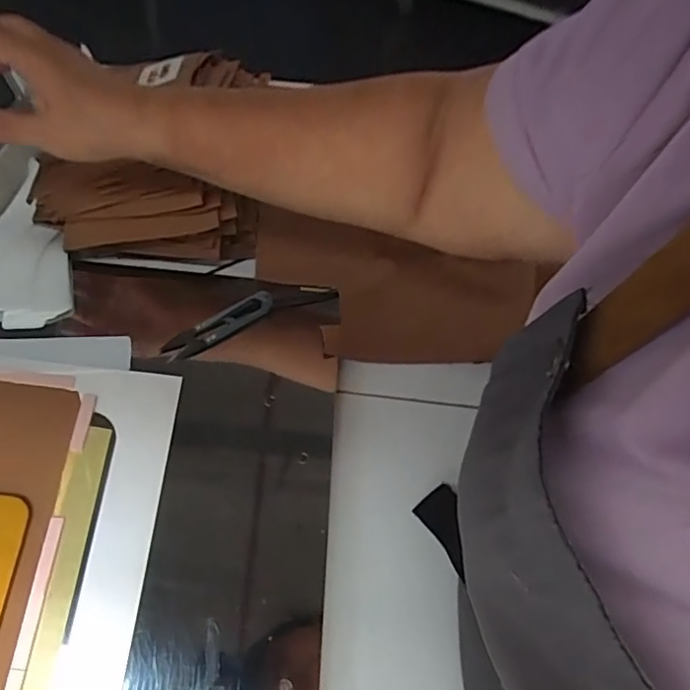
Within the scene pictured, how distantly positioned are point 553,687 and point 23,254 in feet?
1.665

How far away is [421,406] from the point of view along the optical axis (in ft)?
1.619

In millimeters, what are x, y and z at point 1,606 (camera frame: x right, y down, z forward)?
(-220, 166, 313)

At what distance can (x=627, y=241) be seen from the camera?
10.54 inches

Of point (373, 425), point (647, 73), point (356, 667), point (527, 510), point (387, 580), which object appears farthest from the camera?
point (373, 425)

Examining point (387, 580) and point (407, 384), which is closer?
point (387, 580)

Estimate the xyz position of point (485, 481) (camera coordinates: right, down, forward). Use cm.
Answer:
(6.1, 6.2, 26.3)

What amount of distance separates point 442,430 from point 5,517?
339 mm

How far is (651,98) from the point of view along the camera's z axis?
26.2 cm

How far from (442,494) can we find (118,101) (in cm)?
36.3

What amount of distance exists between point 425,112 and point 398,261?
18.9 centimetres

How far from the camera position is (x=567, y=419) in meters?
0.239

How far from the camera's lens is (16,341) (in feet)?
1.431

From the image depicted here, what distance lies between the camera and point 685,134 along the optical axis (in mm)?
246

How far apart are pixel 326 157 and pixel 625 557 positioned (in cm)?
29.5

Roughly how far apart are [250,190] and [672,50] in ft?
0.866

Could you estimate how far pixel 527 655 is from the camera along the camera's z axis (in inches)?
8.70

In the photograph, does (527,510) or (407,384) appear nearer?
(527,510)

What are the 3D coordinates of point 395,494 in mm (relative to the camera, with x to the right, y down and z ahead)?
(38, 116, 441)

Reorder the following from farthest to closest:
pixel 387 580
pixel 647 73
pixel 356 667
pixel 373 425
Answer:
1. pixel 373 425
2. pixel 387 580
3. pixel 356 667
4. pixel 647 73

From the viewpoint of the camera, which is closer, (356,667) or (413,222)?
(356,667)

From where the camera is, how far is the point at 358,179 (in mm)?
409

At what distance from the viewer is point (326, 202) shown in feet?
1.424
